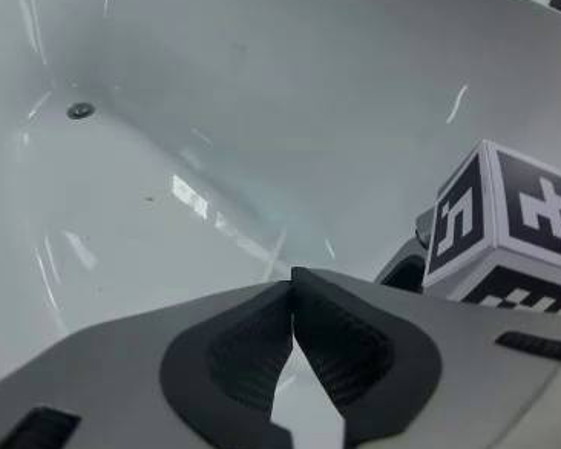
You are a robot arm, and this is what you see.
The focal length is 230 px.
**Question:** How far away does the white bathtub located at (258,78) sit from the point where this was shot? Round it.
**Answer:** The camera is separated from the white bathtub located at (258,78) by 33 cm.

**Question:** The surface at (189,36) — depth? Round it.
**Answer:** The photo places the surface at (189,36) at a depth of 34 cm.

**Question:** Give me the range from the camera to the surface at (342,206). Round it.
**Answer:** The surface at (342,206) appears at a camera distance of 38 cm.

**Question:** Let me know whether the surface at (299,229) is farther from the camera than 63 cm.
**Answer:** no

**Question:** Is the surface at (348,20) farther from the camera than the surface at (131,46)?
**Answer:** no

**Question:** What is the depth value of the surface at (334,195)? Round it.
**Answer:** From where the picture was taken, the surface at (334,195) is about 38 cm away.

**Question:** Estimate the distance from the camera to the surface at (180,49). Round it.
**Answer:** The z-distance from the camera to the surface at (180,49) is 36 cm.

